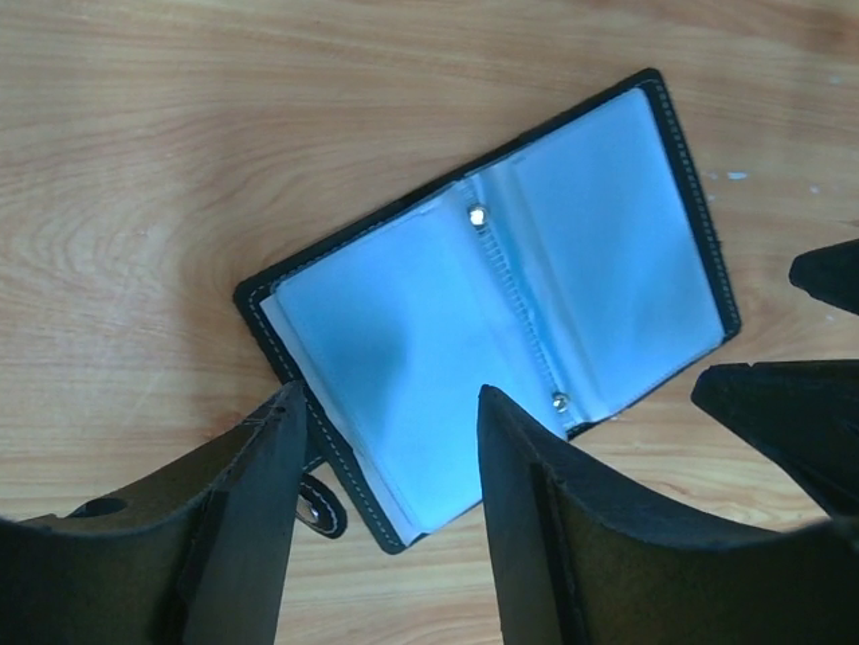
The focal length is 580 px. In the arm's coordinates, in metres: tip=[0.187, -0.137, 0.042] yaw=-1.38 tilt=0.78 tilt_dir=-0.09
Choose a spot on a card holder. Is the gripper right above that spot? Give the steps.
Card holder: pixel (529, 281)
Where the gripper would land: (365, 371)
Offset right in the picture: about 0.053 m
Offset up in the picture: about 0.027 m
Picture right, in the arm's axes = (cos(yaw), sin(yaw)) = (cos(-1.38), sin(-1.38)) = (0.190, -0.982)
Picture up, in the arm's axes = (-sin(yaw), cos(yaw)) = (0.982, 0.190)
Move = offset right * picture right + offset up * picture up = 0.053 * (0.190, -0.982) + 0.027 * (0.982, 0.190) = (0.037, -0.047) m
New position = tip + move = (0.187, -0.137) + (0.037, -0.047) = (0.224, -0.184) m
Length of the move = sqrt(0.037^2 + (-0.047)^2) = 0.060 m
Lined up (within 0.02 m)? 0.060 >= 0.02, so no
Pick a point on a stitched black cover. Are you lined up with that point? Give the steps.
Stitched black cover: pixel (332, 446)
Where the gripper would land: (365, 371)
Offset right in the picture: about -0.011 m
Offset up in the picture: about -0.023 m
Picture right, in the arm's axes = (cos(yaw), sin(yaw)) = (cos(-1.38), sin(-1.38)) = (0.190, -0.982)
Picture up, in the arm's axes = (-sin(yaw), cos(yaw)) = (0.982, 0.190)
Move = offset right * picture right + offset up * picture up = -0.011 * (0.190, -0.982) + (-0.023) * (0.982, 0.190) = (-0.025, 0.006) m
New position = tip + move = (0.187, -0.137) + (-0.025, 0.006) = (0.162, -0.131) m
Length of the move = sqrt((-0.025)^2 + 0.006^2) = 0.026 m
Lined up (within 0.02 m)? 0.026 >= 0.02, so no
